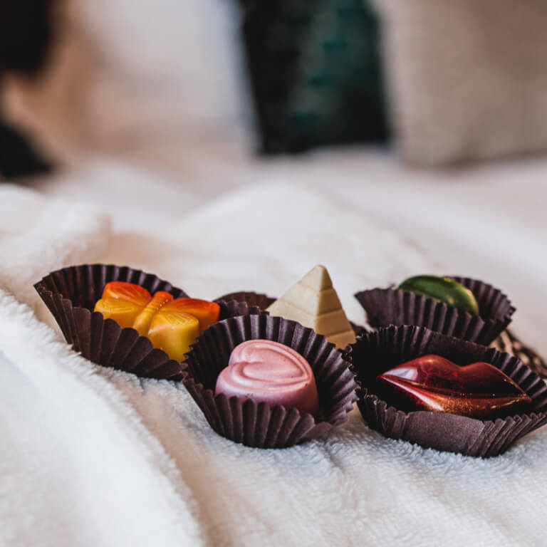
### How far should the jaws open to grab the fluted paper cup located at (262, 414)?
48 millimeters.

### How far are the pink heart-shaped praline located at (270, 376) and the orange and yellow praline located at (158, 315) from each other?
43 millimeters.

### How long is the orange and yellow praline located at (158, 315) from one end to the other?
33 millimeters.

### Longest side of the red lips-shaped praline located at (452, 389) — how long?
44 millimeters.

